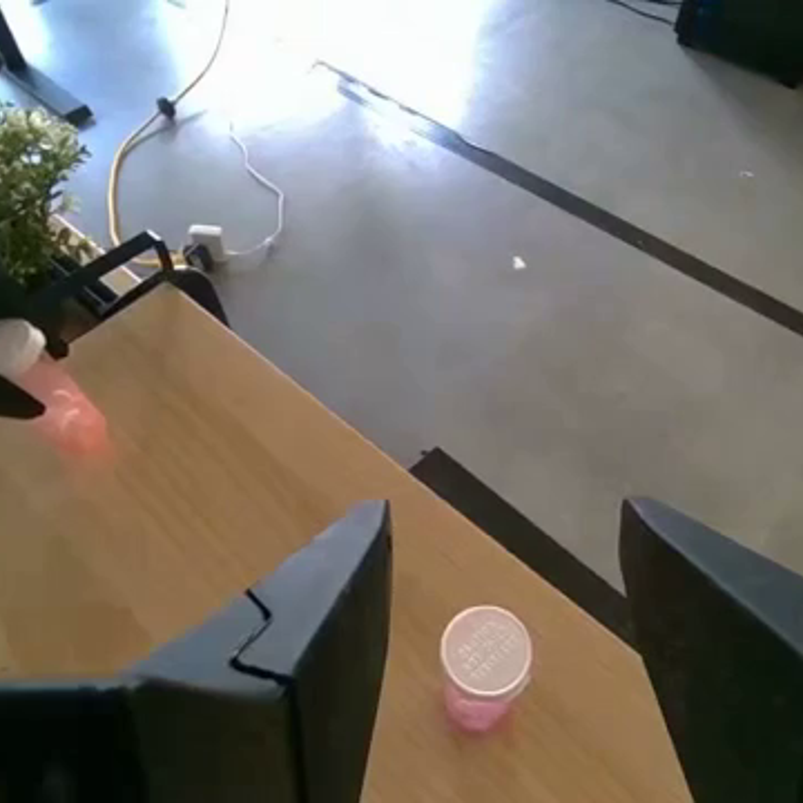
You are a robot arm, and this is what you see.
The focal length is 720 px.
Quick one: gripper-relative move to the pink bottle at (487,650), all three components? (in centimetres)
left 0.0cm, then down 8.4cm, then forward 7.3cm

